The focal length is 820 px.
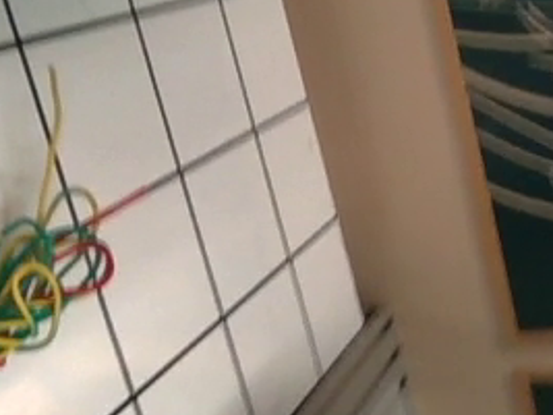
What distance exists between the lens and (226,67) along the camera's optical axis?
22.45 inches

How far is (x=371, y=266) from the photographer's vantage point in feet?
2.518

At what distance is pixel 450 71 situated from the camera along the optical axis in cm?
67.6

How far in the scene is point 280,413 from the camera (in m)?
0.587

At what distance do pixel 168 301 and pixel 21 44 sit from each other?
17.4 centimetres

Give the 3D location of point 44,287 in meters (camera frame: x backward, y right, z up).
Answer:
(-0.372, -0.107, -0.037)

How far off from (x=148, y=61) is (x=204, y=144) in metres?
0.071

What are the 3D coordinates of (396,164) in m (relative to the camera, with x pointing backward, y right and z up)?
(-0.723, 0.104, 0.037)

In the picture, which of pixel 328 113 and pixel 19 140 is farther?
pixel 328 113

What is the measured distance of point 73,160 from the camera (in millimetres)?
430

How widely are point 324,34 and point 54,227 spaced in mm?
370

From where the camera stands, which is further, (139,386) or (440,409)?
(440,409)

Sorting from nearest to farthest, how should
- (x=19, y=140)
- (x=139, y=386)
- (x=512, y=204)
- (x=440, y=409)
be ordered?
(x=19, y=140) < (x=139, y=386) < (x=512, y=204) < (x=440, y=409)

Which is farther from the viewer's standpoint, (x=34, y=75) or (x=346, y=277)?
(x=346, y=277)

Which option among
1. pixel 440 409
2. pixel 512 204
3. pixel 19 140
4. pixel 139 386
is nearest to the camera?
pixel 19 140

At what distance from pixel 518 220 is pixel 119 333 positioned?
1.251 ft

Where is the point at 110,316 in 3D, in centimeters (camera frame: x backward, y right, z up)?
(-44.3, -9.1, -5.9)

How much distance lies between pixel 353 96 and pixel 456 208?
0.429 feet

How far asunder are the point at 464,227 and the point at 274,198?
7.72 inches

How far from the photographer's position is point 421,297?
0.757 m

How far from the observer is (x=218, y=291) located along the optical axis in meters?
0.535

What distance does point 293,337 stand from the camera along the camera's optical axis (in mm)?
613

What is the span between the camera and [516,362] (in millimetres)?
738
